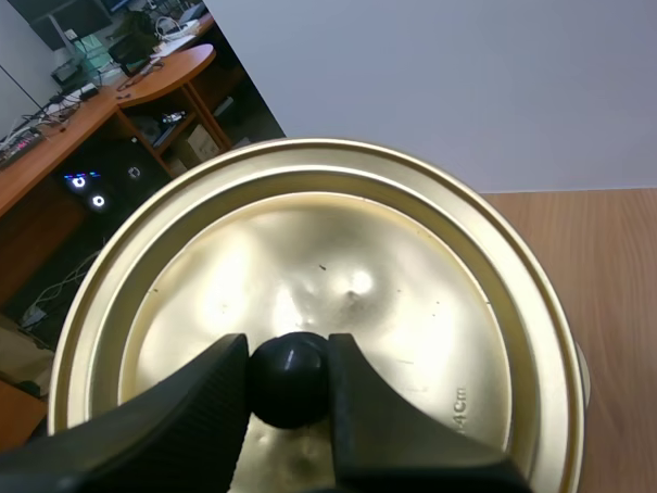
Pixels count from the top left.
The point at column 59, row 109 is how far from the camera, in centimeters?
230.8 centimeters
How far is the lid at column 415, row 311 from me, looking through this camera, in centimeters?
14.0 centimeters
what is distance between the lid at column 415, row 311 and the point at column 46, row 300
(in centimeters)
265.7 centimeters
How far from the point at column 656, row 382 is the point at column 59, row 109, in centimeters?
276.6 centimeters
Give me the depth of the point at column 198, row 182. (in centimeters)
15.3 centimeters
